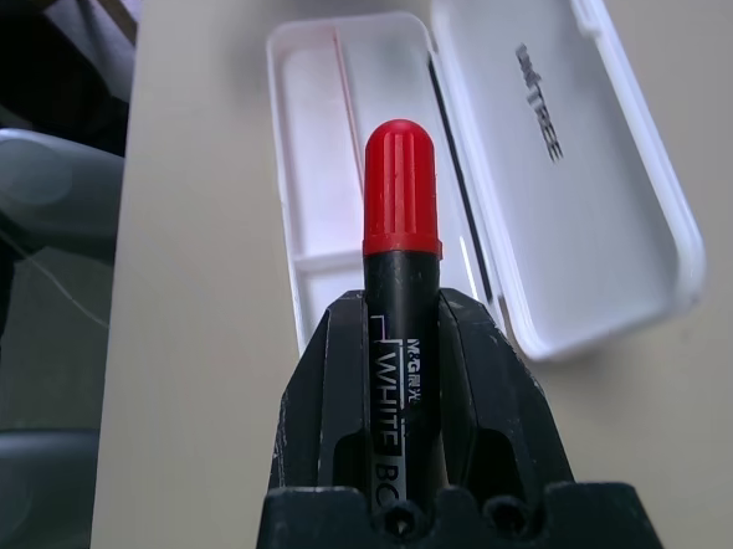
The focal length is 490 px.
what is distance of the red marker located at column 404, row 331 to the camera

11.2 centimetres

Please determine how far apart the spot at pixel column 175, row 477 and the red marker located at column 404, row 331 are.

13.3 centimetres

please estimate depth for the spot at pixel column 437, row 142

24.7 centimetres

How far does the camera sit from the spot at pixel column 614, row 395?

21.1 centimetres

Would the spot at pixel column 619, row 158 be farther from the viewpoint than the spot at pixel column 175, row 477?

No

Where along the depth axis is the spot at pixel column 282, row 121, counting from the camera?

25.2 centimetres

Tell me the distance from the viewpoint to the spot at pixel column 573, row 435.

20.3 centimetres

